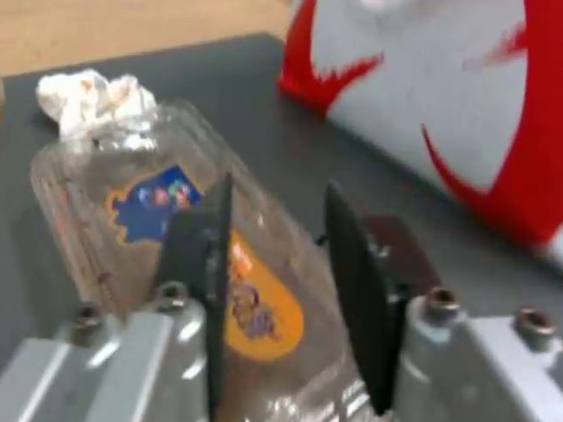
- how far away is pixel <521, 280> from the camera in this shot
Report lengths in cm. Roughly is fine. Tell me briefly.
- Looks like 29cm.
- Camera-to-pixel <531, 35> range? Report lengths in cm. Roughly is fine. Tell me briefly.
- About 24cm.
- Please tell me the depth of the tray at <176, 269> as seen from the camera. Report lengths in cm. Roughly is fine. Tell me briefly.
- The tray at <176, 269> sits about 10cm away.
